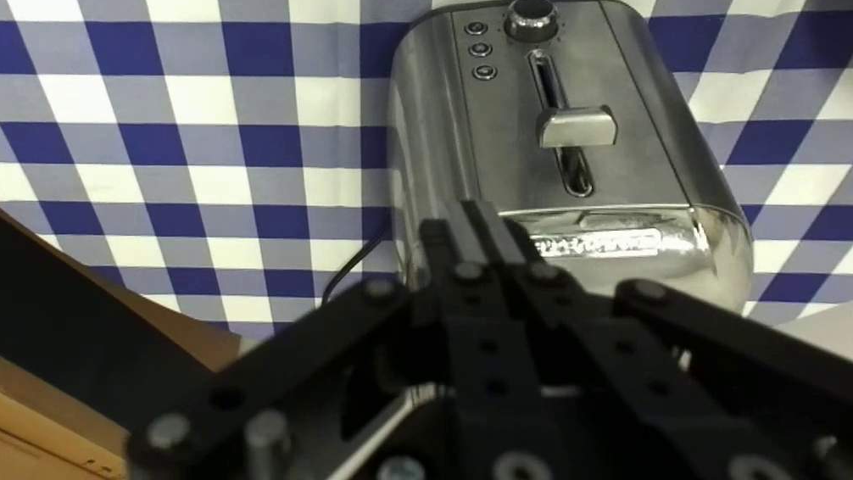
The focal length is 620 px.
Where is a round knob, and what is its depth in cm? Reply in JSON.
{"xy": [530, 14], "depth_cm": 32.7}
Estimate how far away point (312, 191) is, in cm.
49.7
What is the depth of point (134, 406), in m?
0.859
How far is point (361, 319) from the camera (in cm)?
11.1
